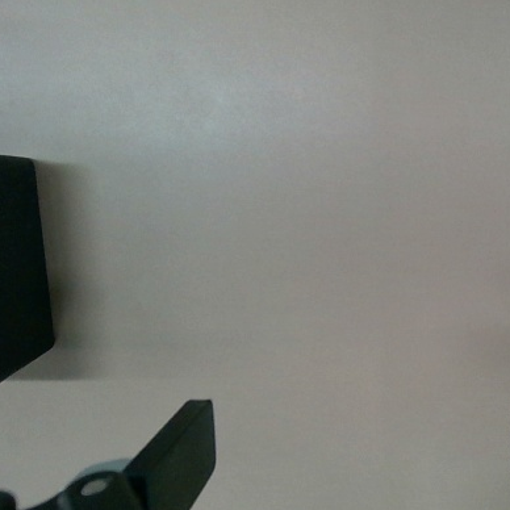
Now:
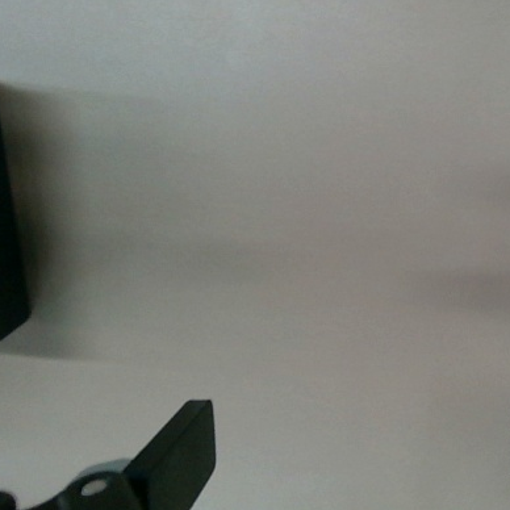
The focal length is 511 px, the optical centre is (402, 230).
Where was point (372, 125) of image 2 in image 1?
[313, 167]
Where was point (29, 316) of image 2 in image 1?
[54, 345]
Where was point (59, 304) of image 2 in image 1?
[79, 335]
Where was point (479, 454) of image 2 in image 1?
[429, 427]
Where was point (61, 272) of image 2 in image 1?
[81, 308]
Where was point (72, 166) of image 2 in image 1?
[91, 221]
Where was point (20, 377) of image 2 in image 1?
[45, 404]
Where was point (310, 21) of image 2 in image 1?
[263, 99]
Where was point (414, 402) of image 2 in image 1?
[370, 387]
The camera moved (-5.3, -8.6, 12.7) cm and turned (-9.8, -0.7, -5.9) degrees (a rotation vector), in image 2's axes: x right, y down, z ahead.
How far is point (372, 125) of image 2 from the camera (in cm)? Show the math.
Match in image 1: (313, 167)
Lens distortion: small
Corrected for the turn = (313, 167) rotated by (9.8, 0.7, 5.9) degrees = (328, 67)
Parallax in y = 67 − 125 = -58 px
Pixels from centre = 67 − 230 = -163 px
Depth = (focal length × move down − pixels from centre × move ahead) ÷ parallax = (511 × (-8.6) − (-163) × 12.7) ÷ (-58) = (-4394.6 − (-2070.1)) ÷ (-58) = -2324.5 ÷ (-58) = 40.1 cm
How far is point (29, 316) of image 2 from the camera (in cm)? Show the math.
Match in image 1: (54, 345)
Lens distortion: too large to triangulate
Depth ≈ 46.5 cm
